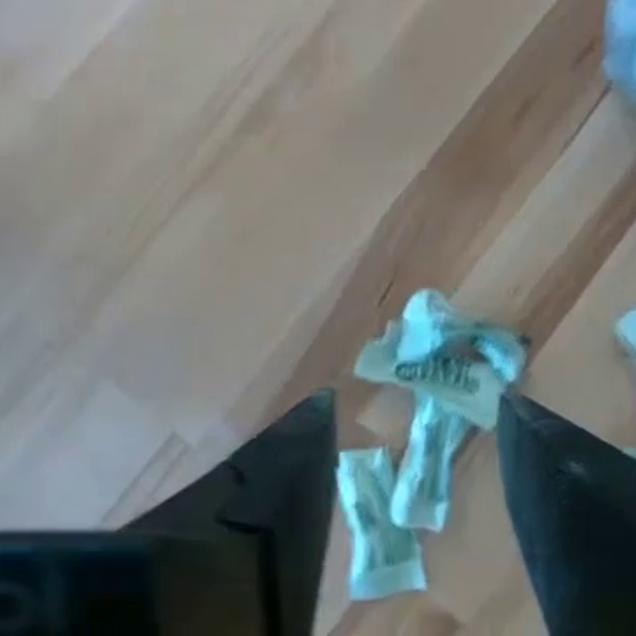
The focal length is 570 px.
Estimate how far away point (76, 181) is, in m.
0.225
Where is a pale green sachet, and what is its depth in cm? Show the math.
Position in the image: (387, 566)
Opposite edges: (372, 450), (389, 593)
Size in pixels = √((389 - 372)² + (593 - 450)²) = 144 px
Real size ≈ 5.9 cm
Distance = focal length × real size / size in pixels = 570 × 5.9 / 144 = 23.4 cm
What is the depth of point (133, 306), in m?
0.226
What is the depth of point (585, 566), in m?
0.075
